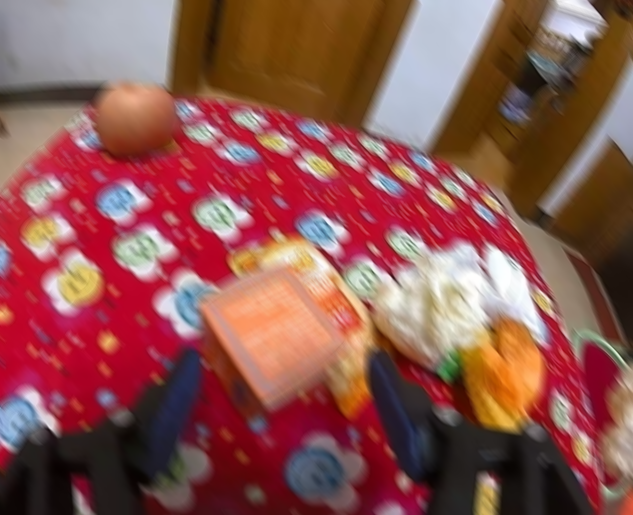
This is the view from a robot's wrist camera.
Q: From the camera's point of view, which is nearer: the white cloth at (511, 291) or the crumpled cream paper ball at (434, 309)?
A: the crumpled cream paper ball
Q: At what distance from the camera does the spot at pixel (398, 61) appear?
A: approx. 118.6 cm
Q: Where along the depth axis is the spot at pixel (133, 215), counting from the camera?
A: approx. 18.6 cm
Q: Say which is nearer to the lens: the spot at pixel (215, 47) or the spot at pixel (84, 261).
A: the spot at pixel (84, 261)
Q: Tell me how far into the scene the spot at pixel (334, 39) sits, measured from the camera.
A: approx. 130.0 cm
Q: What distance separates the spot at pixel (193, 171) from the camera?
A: approx. 23.1 cm
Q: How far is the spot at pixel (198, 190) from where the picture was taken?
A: approx. 21.9 cm
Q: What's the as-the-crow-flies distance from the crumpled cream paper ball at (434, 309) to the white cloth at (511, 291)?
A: approx. 11.4 cm
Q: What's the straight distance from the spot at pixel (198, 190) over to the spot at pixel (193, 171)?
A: approx. 2.5 cm
